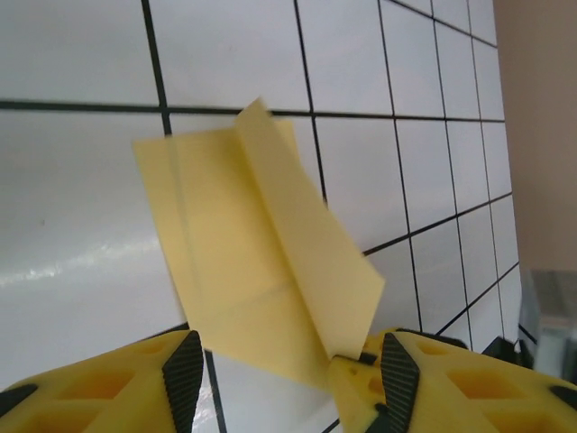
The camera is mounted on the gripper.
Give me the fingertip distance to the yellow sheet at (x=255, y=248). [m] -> 0.10
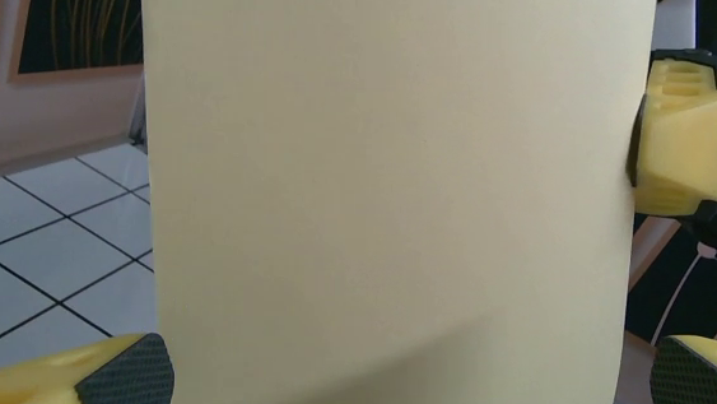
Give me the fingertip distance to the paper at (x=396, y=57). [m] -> 0.06
